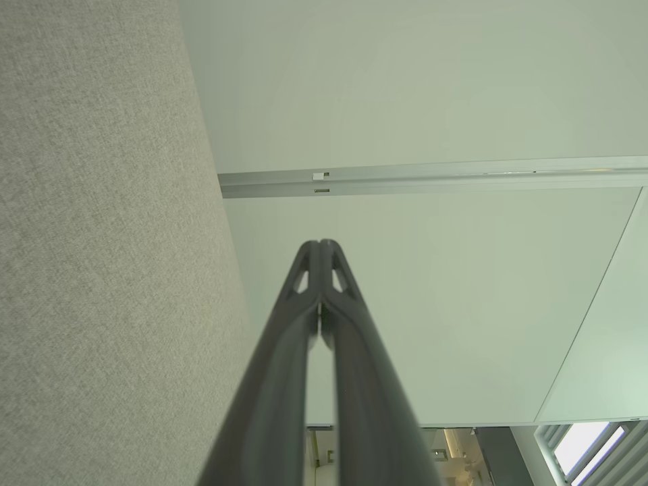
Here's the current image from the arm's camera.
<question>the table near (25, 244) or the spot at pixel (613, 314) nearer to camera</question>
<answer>The table near (25, 244)</answer>
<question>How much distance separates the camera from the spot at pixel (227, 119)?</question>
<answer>66.7 cm</answer>
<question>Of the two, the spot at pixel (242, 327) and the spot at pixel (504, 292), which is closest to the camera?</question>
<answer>The spot at pixel (242, 327)</answer>
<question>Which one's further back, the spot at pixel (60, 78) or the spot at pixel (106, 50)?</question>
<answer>The spot at pixel (106, 50)</answer>
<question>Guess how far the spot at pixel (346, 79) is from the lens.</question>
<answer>62.2 cm</answer>
